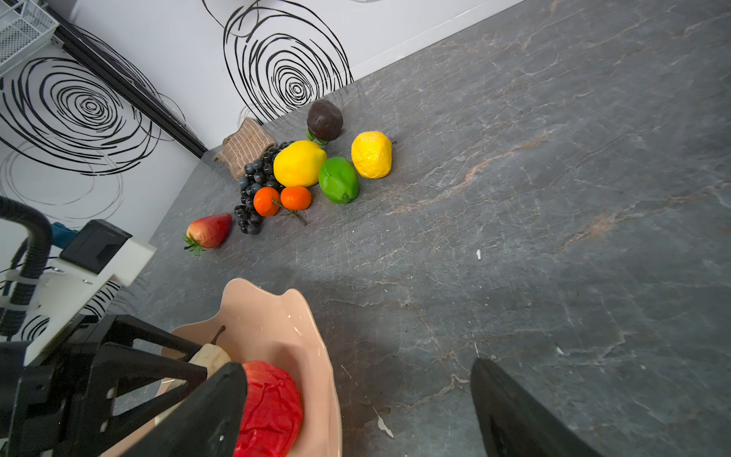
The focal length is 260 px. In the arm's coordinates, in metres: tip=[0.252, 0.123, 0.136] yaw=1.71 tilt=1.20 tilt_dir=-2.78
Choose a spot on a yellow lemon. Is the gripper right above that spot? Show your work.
Yellow lemon: at (369, 151)
Spot straight below the gripper: (443, 406)
Error right in the image: about -0.024 m
Error up in the image: about 0.238 m
Image right, in the arm's axes = (cos(yaw), sin(yaw)) = (cos(1.71), sin(1.71)) = (-0.139, 0.990)
Image up, in the arm's axes = (-sin(yaw), cos(yaw)) = (-0.990, -0.139)
Move = error right * image right + error up * image up = -0.024 * (-0.139, 0.990) + 0.238 * (-0.990, -0.139) = (-0.232, -0.057) m
New position = tip + move = (0.252, 0.123) + (-0.232, -0.057) = (0.020, 0.066) m
Length of the move = sqrt((-0.232)^2 + (-0.057)^2) = 0.239 m
Lined up (within 0.02 m)? 0.239 >= 0.02, so no
